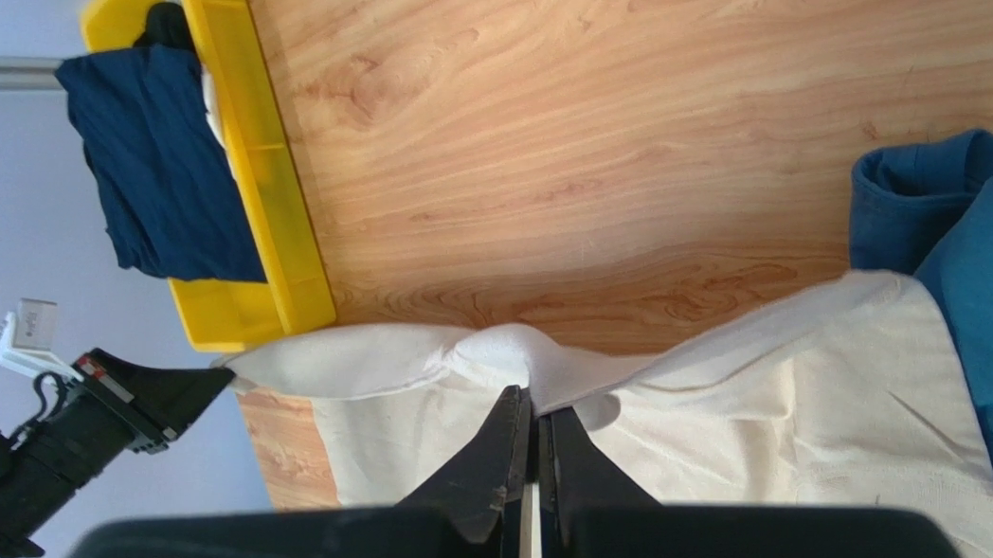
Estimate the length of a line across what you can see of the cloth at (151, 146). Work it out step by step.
Real span ≈ 21.7 cm
Edges: (122, 50), (192, 278)
Span in the image = √((192 − 122)² + (278 − 50)²) = 239 px
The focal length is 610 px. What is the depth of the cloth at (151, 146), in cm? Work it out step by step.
Distance = focal length × real span / span in the image = 610 × 21.7 / 239 = 55.4 cm
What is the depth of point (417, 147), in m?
0.476
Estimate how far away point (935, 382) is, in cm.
26.9
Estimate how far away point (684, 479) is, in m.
0.381
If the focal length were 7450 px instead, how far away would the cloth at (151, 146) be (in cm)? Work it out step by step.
Distance = focal length × real span / span in the image = 7450 × 21.7 / 239 = 676.4 cm
